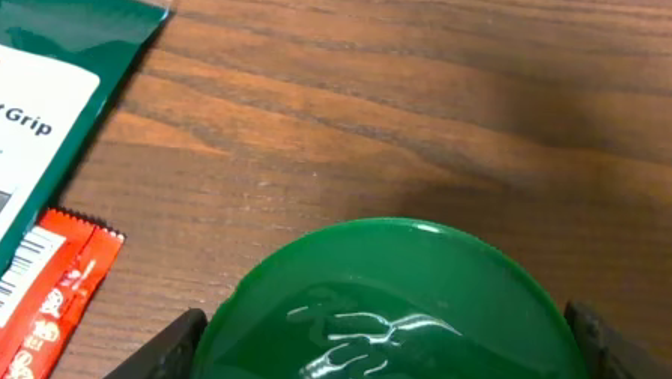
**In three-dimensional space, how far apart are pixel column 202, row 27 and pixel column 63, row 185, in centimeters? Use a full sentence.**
Pixel column 63, row 185 lies at a distance from pixel column 202, row 27 of about 8.2 centimeters.

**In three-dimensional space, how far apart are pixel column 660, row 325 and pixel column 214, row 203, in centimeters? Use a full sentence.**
Pixel column 214, row 203 lies at a distance from pixel column 660, row 325 of about 16.1 centimeters.

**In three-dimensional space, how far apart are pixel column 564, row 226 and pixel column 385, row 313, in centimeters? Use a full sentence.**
Pixel column 385, row 313 lies at a distance from pixel column 564, row 226 of about 11.3 centimeters.

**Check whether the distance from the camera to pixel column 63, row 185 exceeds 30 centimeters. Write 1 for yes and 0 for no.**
0

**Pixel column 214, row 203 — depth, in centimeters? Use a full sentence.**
Relative to the camera, pixel column 214, row 203 sits at a depth of 18.4 centimeters.

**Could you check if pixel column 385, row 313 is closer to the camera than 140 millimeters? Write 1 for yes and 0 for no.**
1

